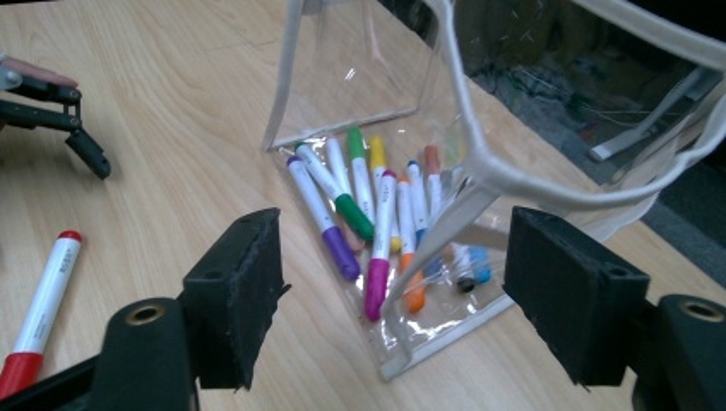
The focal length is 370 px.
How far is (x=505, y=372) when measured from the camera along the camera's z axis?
284mm

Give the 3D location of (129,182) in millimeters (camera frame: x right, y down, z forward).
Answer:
(-203, -20, 323)

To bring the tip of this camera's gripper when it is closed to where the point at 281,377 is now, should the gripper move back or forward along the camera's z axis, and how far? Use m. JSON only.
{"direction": "forward", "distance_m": 0.140}

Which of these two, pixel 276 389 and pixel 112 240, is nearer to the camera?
pixel 276 389

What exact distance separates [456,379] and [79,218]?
318mm

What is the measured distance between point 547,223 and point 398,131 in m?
0.35

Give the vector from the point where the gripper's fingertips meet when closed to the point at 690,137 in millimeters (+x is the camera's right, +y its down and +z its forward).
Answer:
(152, -40, 69)

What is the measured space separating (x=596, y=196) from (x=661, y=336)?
0.08 metres

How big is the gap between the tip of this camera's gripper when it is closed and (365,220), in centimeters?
20.1

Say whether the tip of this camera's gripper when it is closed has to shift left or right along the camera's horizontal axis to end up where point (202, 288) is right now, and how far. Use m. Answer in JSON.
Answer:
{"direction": "left", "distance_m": 0.037}

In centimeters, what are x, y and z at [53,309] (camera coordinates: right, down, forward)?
(-20.1, 6.7, 24.1)

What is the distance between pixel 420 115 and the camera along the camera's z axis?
1.495 feet

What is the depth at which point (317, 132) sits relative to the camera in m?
0.39

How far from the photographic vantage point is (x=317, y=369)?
26.0 cm

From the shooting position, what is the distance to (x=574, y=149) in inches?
18.63

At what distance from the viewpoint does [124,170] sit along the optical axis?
0.33 m

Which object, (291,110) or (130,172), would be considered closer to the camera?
(130,172)

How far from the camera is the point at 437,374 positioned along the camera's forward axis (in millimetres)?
274

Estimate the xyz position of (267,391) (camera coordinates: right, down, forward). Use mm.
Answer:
(-63, 123, 246)

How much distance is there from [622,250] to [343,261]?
0.30m

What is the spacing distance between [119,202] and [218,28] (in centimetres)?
29.2

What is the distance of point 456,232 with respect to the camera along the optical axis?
141 millimetres

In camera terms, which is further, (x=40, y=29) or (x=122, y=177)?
(x=40, y=29)

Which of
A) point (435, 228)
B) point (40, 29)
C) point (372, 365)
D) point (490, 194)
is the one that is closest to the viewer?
point (490, 194)

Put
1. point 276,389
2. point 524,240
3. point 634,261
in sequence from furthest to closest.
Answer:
point 634,261 > point 276,389 > point 524,240

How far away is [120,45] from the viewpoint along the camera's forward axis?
1.412 ft

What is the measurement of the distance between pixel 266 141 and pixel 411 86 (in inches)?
8.70
